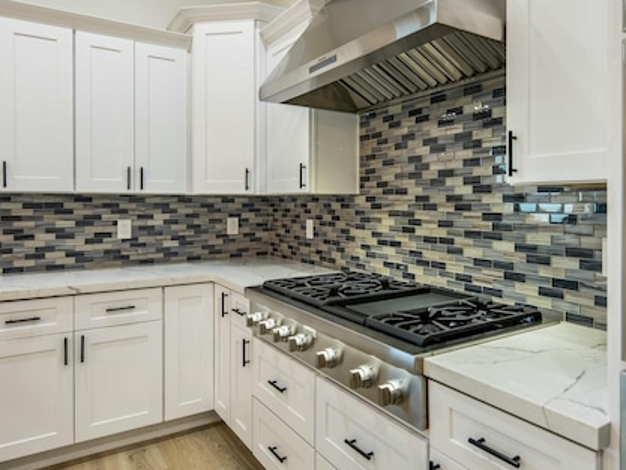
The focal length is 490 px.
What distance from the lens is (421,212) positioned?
2.25 meters

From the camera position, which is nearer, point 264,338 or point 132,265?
point 264,338

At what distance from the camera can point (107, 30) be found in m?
2.91

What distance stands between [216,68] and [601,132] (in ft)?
7.91

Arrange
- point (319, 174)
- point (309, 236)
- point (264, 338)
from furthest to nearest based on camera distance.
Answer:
1. point (309, 236)
2. point (319, 174)
3. point (264, 338)

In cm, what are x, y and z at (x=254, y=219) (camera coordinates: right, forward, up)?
(-42, 370, 11)

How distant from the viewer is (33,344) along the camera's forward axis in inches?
99.1

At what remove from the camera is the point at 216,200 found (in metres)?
3.56

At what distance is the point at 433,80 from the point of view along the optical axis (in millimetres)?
2036

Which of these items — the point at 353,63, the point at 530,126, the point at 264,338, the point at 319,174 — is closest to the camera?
the point at 530,126

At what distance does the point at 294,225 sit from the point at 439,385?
2.27 meters

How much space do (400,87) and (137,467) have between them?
2.28m

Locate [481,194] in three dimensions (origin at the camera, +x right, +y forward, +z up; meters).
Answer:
(0.68, 1.92, 0.16)

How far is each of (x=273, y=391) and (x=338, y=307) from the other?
22.8 inches

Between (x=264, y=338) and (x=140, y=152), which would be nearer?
(x=264, y=338)

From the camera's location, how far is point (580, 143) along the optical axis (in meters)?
1.18

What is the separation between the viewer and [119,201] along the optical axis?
10.7ft

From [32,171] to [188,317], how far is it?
113cm

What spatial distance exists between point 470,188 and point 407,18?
772mm

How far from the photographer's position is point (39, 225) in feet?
10.1

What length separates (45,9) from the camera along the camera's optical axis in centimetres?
274

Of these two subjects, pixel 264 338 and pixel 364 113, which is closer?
pixel 264 338

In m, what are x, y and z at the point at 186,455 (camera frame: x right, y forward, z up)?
(-0.65, 2.67, -1.16)
